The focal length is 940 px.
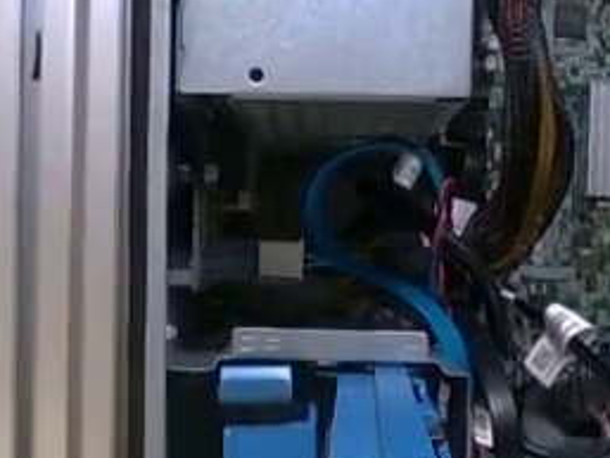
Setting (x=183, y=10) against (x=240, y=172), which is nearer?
(x=183, y=10)

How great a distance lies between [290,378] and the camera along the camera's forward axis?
0.679 feet

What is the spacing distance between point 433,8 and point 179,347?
94 mm

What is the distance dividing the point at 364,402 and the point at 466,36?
0.261 feet

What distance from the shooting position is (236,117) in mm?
228

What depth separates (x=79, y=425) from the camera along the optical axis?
36.7 centimetres

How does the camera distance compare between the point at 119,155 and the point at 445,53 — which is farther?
the point at 119,155

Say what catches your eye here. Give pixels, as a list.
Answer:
- blue cable [316, 210]

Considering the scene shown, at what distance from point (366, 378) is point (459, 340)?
52 millimetres

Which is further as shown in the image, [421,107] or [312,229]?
[312,229]

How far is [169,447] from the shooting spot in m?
0.22

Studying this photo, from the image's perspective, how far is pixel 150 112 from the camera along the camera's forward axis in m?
0.20

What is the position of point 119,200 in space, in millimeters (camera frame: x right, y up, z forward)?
(-73, 11, 371)

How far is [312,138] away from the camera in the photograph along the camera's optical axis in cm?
25.8

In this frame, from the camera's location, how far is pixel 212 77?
20.0 cm

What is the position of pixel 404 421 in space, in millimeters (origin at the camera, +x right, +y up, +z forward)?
(19, -37, 180)

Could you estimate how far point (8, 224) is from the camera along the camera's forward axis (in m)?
0.37

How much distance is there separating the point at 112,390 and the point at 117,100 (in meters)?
0.11
